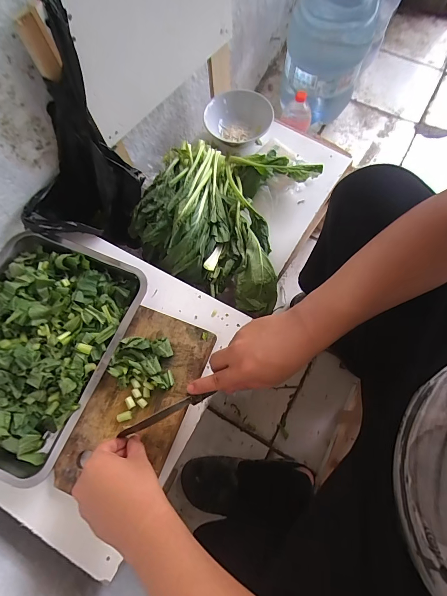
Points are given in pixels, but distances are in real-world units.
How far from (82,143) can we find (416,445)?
2.099 feet

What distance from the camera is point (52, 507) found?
430mm

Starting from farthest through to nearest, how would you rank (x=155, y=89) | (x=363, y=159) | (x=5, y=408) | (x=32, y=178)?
1. (x=363, y=159)
2. (x=155, y=89)
3. (x=32, y=178)
4. (x=5, y=408)

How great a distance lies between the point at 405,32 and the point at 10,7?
1.21 m

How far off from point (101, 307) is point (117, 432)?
0.615 feet

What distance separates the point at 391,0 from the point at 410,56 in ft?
1.46

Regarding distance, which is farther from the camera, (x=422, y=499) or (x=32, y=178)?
(x=32, y=178)

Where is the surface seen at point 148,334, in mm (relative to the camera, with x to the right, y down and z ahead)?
(-120, 58, 500)

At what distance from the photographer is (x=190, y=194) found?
61.1 centimetres

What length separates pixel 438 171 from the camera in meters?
0.95

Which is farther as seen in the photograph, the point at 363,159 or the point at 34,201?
the point at 363,159

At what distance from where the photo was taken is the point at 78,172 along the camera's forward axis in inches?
22.15

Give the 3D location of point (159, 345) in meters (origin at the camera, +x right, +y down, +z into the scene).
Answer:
(-0.099, 0.073, 0.476)

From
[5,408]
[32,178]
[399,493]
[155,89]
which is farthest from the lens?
[155,89]

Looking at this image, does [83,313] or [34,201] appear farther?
[34,201]

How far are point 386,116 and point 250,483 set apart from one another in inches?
47.48

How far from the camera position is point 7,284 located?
472mm

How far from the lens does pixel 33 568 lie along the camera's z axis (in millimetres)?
438

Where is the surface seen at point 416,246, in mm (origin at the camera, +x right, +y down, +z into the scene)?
(225, -60, 362)

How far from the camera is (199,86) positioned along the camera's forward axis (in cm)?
78.5

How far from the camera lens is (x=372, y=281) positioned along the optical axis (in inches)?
14.71

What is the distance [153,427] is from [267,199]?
1.599 feet

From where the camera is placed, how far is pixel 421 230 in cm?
35.9
